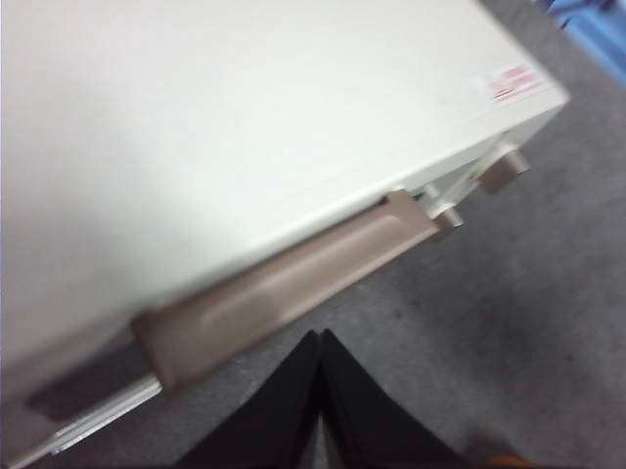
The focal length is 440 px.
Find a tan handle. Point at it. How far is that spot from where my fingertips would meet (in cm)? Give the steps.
Where the fingertips would meet: pixel (324, 341), depth ≈ 12.3 cm
Tan handle: pixel (285, 283), depth ≈ 17.1 cm
Ahead = object depth - fingertip depth = 17.1 - 12.3 = 4.8 cm
Right of the fingertips ≈ -1.5 cm
Down from the fingertips ≈ -1.1 cm
Total distance = √(ahead² + right² + down²) = √(4.8² + (-1.5)² + (-1.1)²) = 5.1 cm
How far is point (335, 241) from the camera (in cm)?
18.7
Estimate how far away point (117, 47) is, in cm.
18.3
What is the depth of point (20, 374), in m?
0.132
